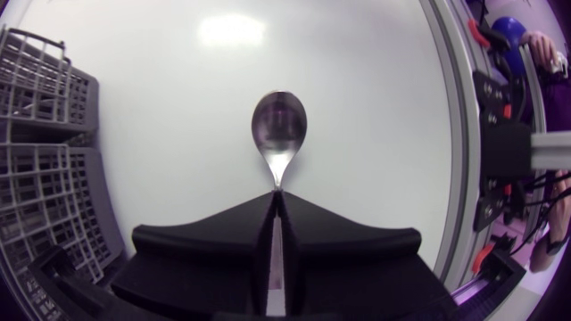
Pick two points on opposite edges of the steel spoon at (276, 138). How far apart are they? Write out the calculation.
True span ≈ 2.7 cm
Opposite edges: (253, 138), (304, 138)
Apparent span = 304 − 253 = 51 px
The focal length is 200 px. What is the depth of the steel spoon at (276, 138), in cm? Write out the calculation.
Distance = focal length × true span ÷ apparent span = 200 × 2.7 ÷ 51 = 10.6 cm
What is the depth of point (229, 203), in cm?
12.8
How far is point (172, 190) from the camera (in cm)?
12.4
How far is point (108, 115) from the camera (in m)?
0.12
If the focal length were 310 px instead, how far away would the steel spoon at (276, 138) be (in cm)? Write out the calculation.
Distance = focal length × true span ÷ apparent span = 310 × 2.7 ÷ 51 = 16.4 cm
